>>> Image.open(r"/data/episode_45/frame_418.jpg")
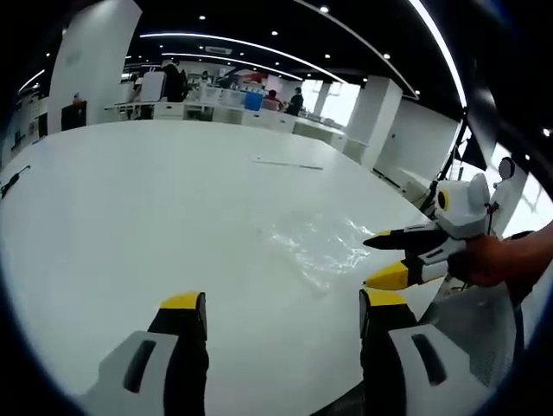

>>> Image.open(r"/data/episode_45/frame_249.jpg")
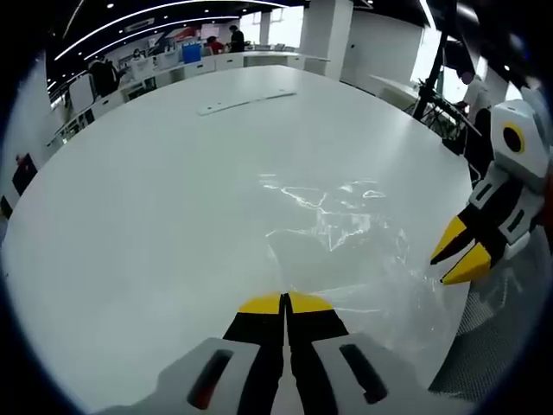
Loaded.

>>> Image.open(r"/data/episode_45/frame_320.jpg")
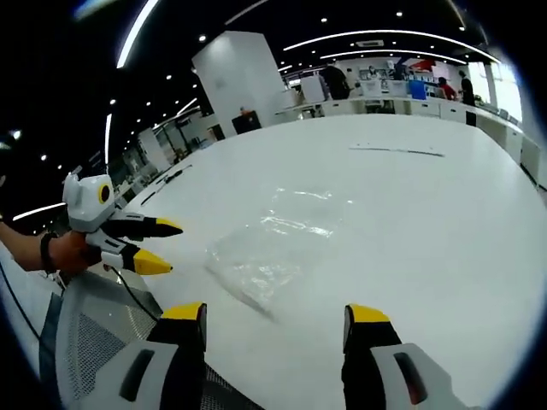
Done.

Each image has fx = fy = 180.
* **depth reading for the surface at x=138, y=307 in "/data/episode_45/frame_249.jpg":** 11.4 cm.
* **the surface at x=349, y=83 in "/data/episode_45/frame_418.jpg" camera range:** 430.8 cm.
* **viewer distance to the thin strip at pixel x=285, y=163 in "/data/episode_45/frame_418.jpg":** 62.7 cm.
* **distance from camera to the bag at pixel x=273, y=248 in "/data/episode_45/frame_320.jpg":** 26.3 cm.
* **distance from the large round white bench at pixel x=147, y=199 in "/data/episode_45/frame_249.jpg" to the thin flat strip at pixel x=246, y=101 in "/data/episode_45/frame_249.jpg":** 35.3 cm.
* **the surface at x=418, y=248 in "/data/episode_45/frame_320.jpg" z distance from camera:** 17.2 cm.
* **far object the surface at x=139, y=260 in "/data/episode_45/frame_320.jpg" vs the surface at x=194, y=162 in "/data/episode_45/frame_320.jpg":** The surface at x=194, y=162 in "/data/episode_45/frame_320.jpg".
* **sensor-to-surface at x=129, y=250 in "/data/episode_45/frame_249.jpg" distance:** 14.7 cm.
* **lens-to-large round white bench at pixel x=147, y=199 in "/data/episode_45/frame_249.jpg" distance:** 19.3 cm.
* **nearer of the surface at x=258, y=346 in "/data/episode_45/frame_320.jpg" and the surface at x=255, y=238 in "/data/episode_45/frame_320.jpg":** The surface at x=258, y=346 in "/data/episode_45/frame_320.jpg".
